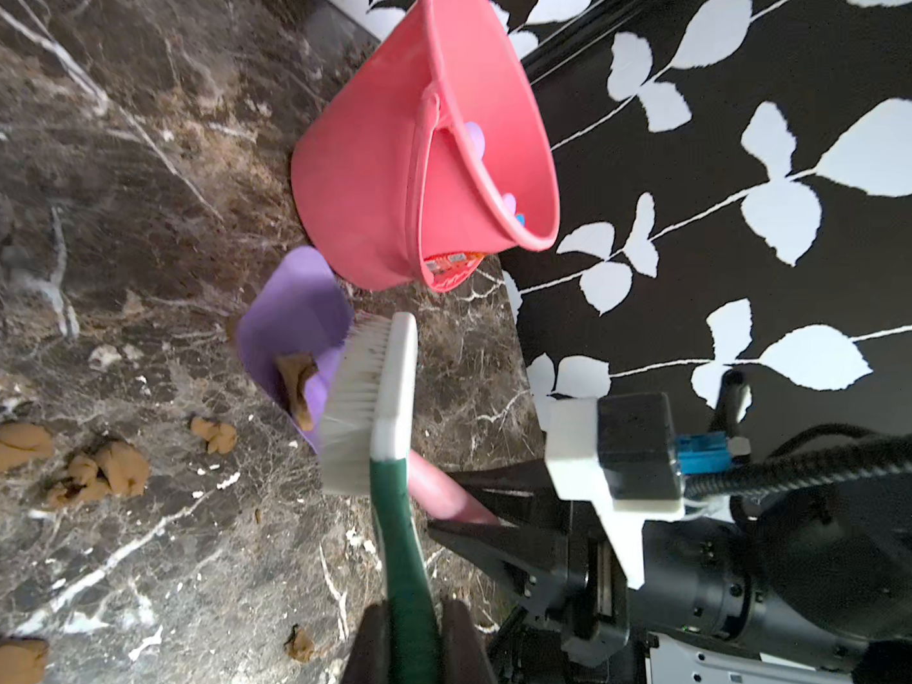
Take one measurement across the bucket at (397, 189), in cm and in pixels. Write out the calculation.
Real span ≈ 24.2 cm
Opposite edges: (297, 202), (535, 102)
Apparent span = √((535 − 297)² + (202 − 102)²) = 258 px
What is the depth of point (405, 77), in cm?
28.4
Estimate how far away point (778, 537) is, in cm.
18.4
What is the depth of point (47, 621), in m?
0.206
